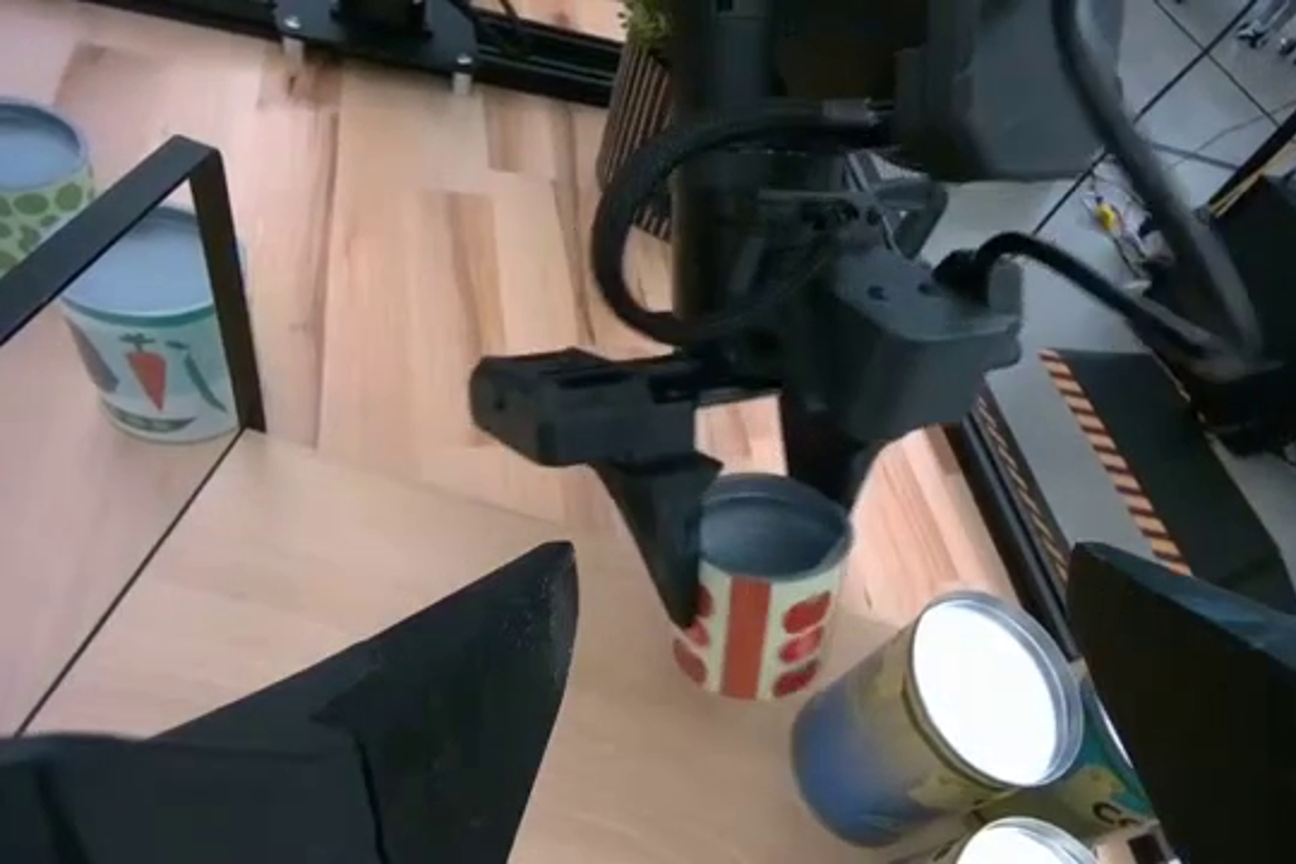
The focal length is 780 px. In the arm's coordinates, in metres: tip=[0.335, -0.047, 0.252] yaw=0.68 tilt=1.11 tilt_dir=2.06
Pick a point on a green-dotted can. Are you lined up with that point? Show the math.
Green-dotted can: at (44, 159)
Spot straight below the gripper: below the image
Offset right in the image ≈ -0.280 m
Offset up in the image ≈ 0.263 m
Image right, in the arm's axes = (cos(yaw), sin(yaw)) = (cos(0.68), sin(0.68)) = (0.778, 0.629)
Image up, in the arm's axes = (-sin(yaw), cos(yaw)) = (-0.629, 0.778)
Move = offset right × image right + offset up × image up = -0.280 × (0.778, 0.629) + 0.263 × (-0.629, 0.778) = (-0.383, 0.028) m
New position = tip + move = (0.335, -0.047) + (-0.383, 0.028) = (-0.048, -0.019) m
Length of the move = √((-0.383)² + 0.028²) = 0.384 m
Lined up (within 0.02 m)? 0.384 ≥ 0.02, so no
